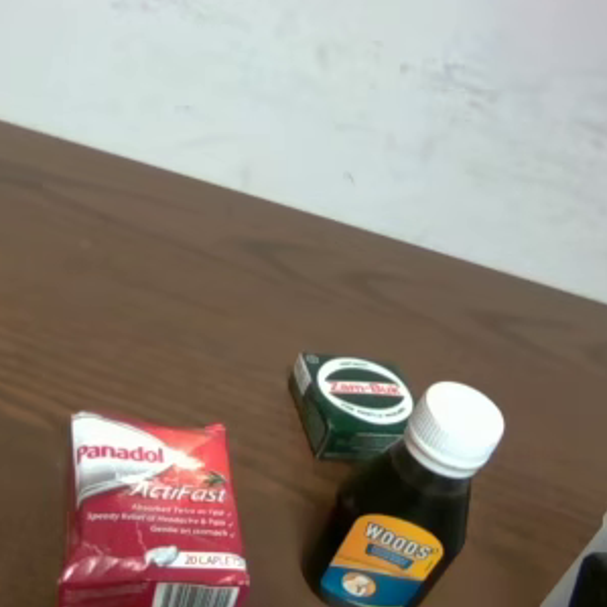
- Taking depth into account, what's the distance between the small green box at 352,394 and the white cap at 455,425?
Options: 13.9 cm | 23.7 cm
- 13.9 cm
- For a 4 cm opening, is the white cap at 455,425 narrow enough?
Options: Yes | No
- Yes
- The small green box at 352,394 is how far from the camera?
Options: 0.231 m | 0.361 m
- 0.361 m
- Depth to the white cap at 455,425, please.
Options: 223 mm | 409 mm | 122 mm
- 223 mm
